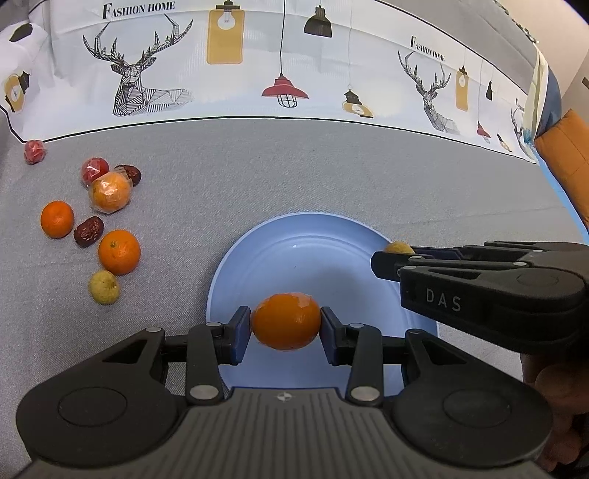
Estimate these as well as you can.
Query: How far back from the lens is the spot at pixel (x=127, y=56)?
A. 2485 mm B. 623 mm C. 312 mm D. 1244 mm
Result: C
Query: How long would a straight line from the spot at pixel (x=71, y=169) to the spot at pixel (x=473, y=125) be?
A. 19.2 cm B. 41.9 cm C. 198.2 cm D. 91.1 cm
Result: D
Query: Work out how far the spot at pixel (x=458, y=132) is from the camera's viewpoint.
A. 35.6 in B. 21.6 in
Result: B
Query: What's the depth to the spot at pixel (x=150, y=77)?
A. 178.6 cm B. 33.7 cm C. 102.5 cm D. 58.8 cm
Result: B
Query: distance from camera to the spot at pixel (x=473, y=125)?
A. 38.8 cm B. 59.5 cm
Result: B
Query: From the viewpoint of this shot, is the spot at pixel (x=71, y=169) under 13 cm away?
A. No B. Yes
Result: A
